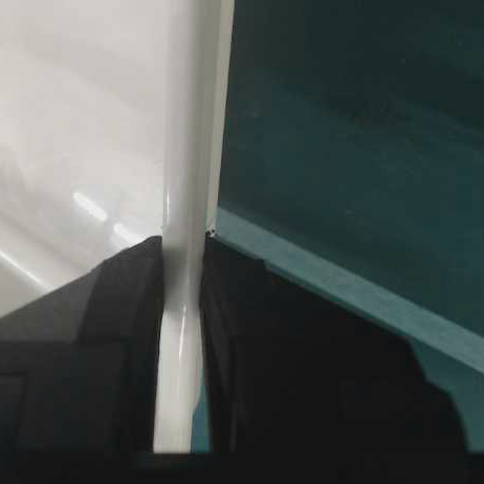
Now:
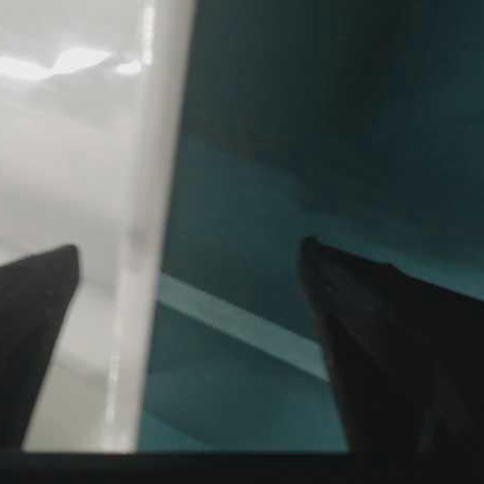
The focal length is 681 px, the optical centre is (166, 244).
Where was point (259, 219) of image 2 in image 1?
[375, 185]
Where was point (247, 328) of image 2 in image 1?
[352, 290]
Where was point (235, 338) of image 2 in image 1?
[339, 299]
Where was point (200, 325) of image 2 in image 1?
[306, 285]
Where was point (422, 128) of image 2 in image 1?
out of view
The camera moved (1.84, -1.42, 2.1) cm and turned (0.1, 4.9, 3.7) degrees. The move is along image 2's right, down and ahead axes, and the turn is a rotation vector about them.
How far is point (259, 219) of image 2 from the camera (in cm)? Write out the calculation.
Same point in image 1: (375, 185)
Lens distortion: small
Corrected for the turn = (375, 185) rotated by (-0.1, -4.9, -3.7) degrees = (309, 176)
Parallax in x = 309 - 259 = 50 px
Pixels from centre = 309 - 166 = 143 px
Depth = (focal length × move right - pixels from centre × move ahead) / parallax = (681 × 1.84 - 143 × 2.1) / 50 = (1253.04 - 300.3) / 50 = 952.74 / 50 = 19.1 cm
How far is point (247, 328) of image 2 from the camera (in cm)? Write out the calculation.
Same point in image 1: (352, 290)
Lens distortion: small
Corrected for the turn = (352, 290) rotated by (-0.1, -4.9, -3.7) degrees = (293, 280)
Parallax in y = 280 - 328 = -48 px
Pixels from centre = 280 - 244 = 36 px
Depth = (focal length × move down - pixels from centre × move ahead) / parallax = (681 × (-1.42) - 36 × 2.1) / (-48) = (-967.02 - 75.6) / (-48) = -1042.62 / (-48) = 21.7 cm
